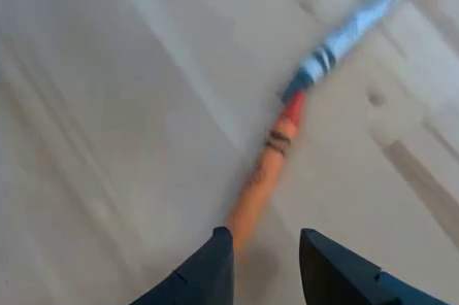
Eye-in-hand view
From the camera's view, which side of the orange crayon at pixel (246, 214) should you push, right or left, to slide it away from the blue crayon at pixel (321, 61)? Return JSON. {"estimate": "right"}
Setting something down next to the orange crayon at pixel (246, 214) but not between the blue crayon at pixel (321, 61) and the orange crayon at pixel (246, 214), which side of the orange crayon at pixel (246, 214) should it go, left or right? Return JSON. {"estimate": "left"}
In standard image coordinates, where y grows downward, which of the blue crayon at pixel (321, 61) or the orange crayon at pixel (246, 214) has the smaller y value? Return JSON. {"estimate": "the blue crayon"}
